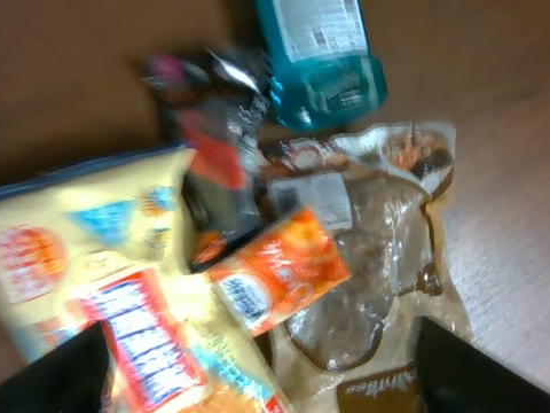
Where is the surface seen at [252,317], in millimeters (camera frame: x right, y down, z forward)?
(-14, 68, 229)

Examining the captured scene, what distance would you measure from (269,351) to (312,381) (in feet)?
0.12

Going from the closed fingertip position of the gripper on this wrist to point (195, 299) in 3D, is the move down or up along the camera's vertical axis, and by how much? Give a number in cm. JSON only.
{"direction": "down", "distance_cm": 2.1}

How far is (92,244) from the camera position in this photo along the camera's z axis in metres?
0.19

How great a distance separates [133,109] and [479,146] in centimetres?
27.9

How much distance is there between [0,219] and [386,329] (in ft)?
0.80

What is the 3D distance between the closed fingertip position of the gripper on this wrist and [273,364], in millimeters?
189

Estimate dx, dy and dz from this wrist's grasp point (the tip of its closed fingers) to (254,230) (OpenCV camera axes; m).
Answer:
(-0.009, -0.020, 0.132)

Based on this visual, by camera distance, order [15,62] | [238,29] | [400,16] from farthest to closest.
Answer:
1. [400,16]
2. [238,29]
3. [15,62]

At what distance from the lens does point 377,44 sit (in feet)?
0.96

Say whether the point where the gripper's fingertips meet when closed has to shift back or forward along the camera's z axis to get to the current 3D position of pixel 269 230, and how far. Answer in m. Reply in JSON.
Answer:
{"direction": "forward", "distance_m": 0.127}

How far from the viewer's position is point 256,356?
232 mm

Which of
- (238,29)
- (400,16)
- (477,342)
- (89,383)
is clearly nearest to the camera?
(89,383)

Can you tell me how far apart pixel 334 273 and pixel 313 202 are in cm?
4.9

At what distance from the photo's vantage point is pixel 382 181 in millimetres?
253

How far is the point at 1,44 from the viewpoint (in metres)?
0.22

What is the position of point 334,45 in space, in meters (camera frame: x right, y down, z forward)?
(0.038, -0.103, 0.240)

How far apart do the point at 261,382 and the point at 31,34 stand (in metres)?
0.26

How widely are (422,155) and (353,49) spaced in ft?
0.28

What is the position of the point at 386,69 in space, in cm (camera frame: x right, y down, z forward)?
(8.8, -10.8, 29.4)

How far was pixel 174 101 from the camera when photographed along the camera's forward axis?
0.24 meters

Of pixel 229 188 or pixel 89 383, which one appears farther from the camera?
pixel 229 188

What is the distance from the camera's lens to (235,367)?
22.0cm

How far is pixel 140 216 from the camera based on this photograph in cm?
20.4

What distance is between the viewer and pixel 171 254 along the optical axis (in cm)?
21.3

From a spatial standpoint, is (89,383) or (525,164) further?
(525,164)

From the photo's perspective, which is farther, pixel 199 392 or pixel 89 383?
pixel 199 392
